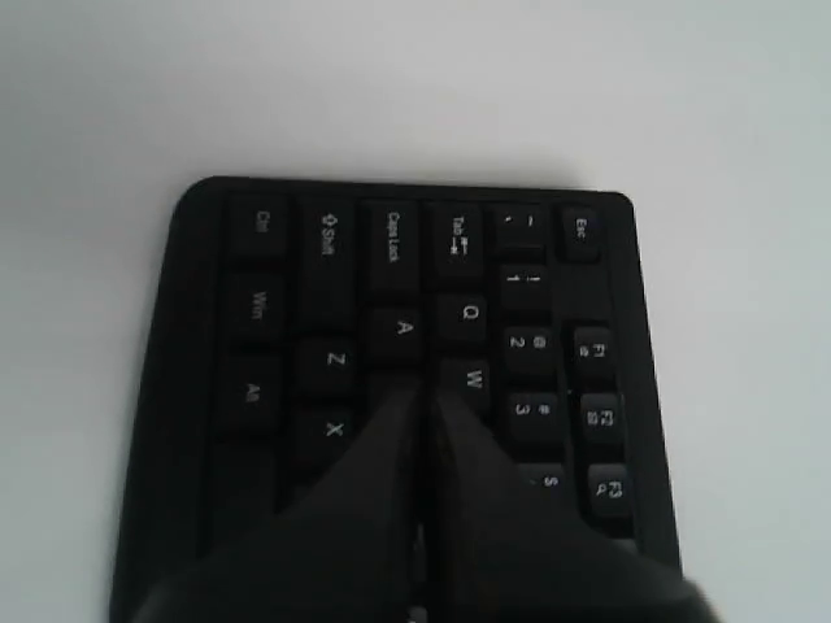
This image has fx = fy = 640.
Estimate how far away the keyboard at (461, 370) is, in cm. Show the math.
Physical span: about 14.2 cm
Edges: (140, 403), (650, 351)
Span in pixels = sqrt((650 - 140)^2 + (403 - 351)^2) = 513 px
Depth = focal length * physical span / span in pixels = 640 * 14.2 / 513 = 17.7 cm
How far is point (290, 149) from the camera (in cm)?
20.9
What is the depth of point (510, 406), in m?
0.17
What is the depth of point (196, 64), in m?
0.21
